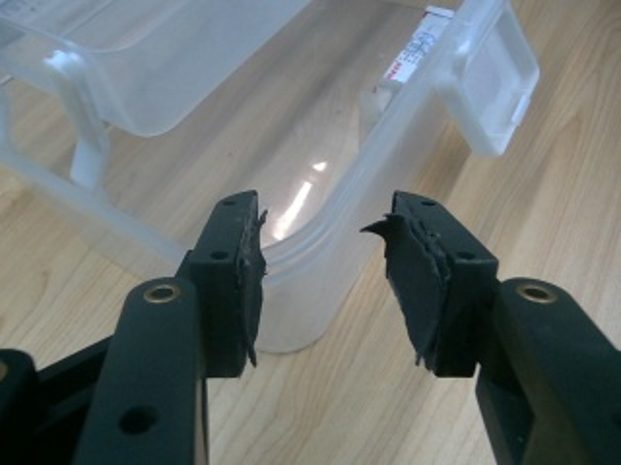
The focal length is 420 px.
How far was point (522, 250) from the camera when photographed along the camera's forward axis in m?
0.230

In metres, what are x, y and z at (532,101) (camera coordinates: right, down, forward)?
(0.150, -0.089, 0.290)

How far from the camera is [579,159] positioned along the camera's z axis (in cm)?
26.0

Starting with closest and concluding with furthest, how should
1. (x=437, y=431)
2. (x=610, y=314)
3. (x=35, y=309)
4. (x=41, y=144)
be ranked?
1. (x=437, y=431)
2. (x=610, y=314)
3. (x=35, y=309)
4. (x=41, y=144)

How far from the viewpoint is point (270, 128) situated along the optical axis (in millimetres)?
292

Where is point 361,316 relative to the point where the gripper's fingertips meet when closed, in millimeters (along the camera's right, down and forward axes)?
(20, 41, 104)

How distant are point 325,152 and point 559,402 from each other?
0.238m

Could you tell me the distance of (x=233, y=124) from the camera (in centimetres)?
29.7

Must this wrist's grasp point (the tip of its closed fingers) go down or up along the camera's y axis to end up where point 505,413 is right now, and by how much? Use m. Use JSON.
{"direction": "down", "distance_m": 0.028}

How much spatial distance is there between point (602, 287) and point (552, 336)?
18.8cm

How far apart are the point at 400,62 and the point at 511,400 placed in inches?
10.18

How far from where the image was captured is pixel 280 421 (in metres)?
0.192

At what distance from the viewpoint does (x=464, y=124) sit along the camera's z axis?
0.192 m

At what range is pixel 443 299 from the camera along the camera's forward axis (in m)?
0.080

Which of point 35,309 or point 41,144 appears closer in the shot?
point 35,309

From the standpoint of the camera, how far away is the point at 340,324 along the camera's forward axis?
0.705ft

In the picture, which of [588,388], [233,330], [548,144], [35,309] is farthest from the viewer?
[548,144]

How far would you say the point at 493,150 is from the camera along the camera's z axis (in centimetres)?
19.6

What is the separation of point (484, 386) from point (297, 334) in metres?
0.131

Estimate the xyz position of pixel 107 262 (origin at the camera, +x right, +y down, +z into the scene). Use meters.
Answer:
(-0.120, 0.018, 0.244)

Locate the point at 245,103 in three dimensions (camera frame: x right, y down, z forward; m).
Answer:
(-0.048, -0.095, 0.308)

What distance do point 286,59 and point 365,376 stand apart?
25.0 cm

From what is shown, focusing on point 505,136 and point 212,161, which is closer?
point 505,136

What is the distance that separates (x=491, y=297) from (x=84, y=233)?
0.249 metres

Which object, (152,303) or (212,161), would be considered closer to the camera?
(152,303)

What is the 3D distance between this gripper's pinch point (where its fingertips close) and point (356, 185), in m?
0.053

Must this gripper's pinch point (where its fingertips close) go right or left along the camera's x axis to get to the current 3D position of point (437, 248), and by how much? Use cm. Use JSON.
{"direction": "right", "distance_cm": 1.9}
